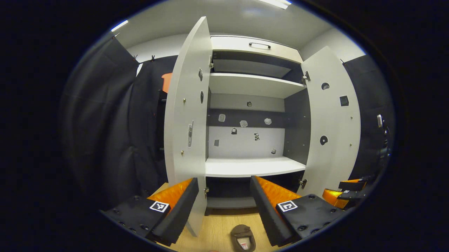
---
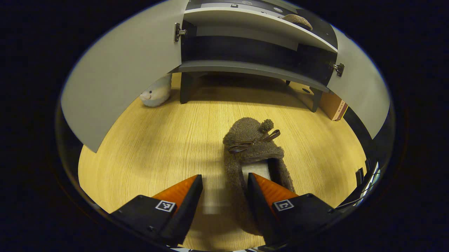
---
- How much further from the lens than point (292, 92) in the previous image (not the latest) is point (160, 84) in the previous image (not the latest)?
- I'd say 315 millimeters.
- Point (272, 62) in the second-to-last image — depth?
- Estimated at 496 millimeters.
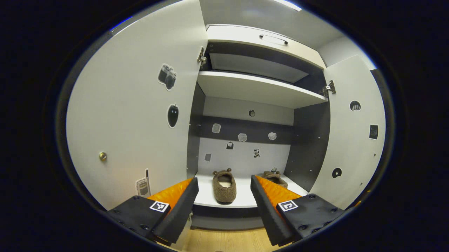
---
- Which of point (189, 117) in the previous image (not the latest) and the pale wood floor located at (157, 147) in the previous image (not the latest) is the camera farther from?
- Point (189, 117) in the previous image (not the latest) is deeper.
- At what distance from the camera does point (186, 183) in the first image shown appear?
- I'd estimate 128 millimeters.
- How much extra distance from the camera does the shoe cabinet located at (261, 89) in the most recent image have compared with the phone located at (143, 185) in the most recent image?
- It's 290 millimeters deeper.
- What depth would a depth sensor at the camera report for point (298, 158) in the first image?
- The depth is 504 millimeters.
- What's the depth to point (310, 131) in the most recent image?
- About 405 millimeters.
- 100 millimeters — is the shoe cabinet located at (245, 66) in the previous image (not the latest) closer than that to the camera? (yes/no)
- No.
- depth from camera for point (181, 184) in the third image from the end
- It's about 121 millimeters away.
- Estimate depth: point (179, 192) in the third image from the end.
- Somewhere near 101 millimeters.
